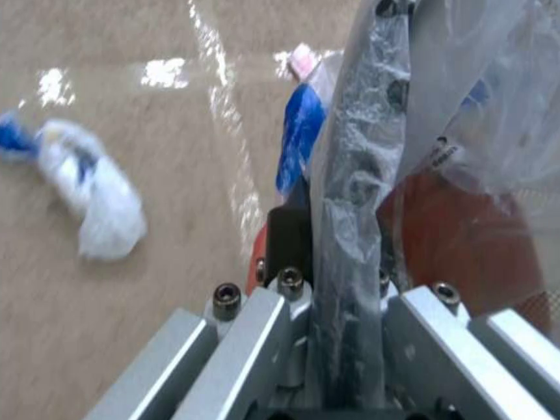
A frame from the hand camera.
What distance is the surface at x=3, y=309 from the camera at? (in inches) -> About 13.1 in from the camera.
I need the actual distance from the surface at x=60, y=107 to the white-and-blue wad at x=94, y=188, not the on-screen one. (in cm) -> Roughly 12.7 cm in a straight line.
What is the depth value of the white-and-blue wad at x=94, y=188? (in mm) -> Depth: 360 mm.
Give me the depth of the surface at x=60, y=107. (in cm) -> The depth is 41.5 cm.
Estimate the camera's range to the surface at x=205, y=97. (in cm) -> Its depth is about 48.8 cm.
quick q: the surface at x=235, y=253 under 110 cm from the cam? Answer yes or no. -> yes
